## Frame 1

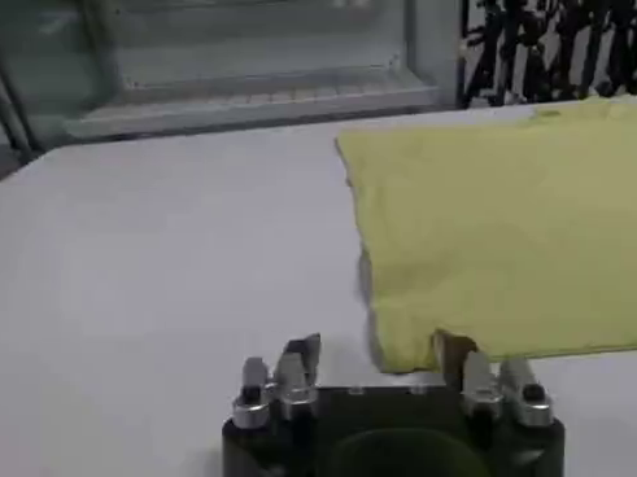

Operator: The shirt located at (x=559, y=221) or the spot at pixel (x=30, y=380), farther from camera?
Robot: shirt located at (x=559, y=221)
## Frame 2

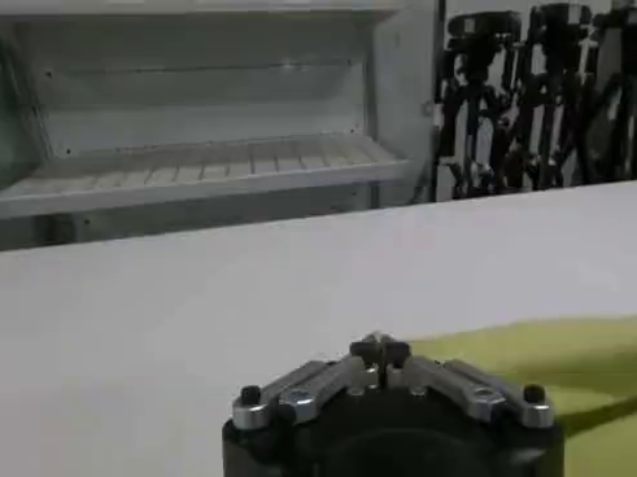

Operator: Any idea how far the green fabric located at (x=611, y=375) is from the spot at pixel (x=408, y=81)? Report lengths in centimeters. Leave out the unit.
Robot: 83.8
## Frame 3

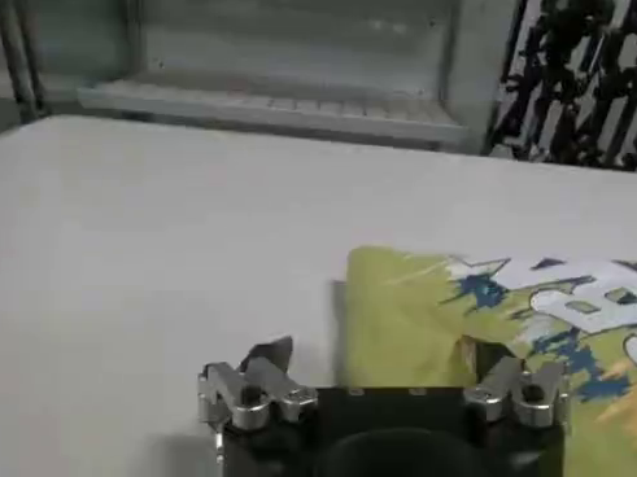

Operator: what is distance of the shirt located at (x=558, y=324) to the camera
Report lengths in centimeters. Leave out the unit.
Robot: 24.9
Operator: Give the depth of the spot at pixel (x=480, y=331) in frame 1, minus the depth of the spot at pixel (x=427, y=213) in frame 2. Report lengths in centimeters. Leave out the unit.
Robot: -30.5
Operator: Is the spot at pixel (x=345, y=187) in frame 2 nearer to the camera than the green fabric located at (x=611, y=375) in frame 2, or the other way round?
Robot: green fabric located at (x=611, y=375) in frame 2
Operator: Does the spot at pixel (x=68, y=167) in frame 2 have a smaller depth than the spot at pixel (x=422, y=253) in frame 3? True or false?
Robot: false
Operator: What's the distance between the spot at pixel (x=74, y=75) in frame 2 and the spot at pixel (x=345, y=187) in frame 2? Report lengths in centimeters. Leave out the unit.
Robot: 77.9
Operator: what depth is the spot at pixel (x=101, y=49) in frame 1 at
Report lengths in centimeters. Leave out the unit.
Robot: 129.3
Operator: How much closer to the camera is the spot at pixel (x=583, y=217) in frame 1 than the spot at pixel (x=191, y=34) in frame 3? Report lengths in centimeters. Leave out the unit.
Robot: 95.0
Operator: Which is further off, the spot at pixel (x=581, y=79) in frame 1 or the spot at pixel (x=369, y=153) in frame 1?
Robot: spot at pixel (x=581, y=79) in frame 1
